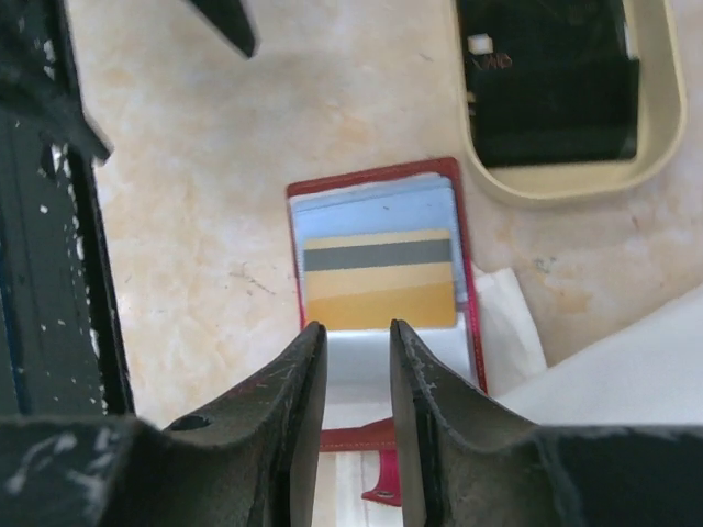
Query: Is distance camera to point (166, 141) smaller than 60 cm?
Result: Yes
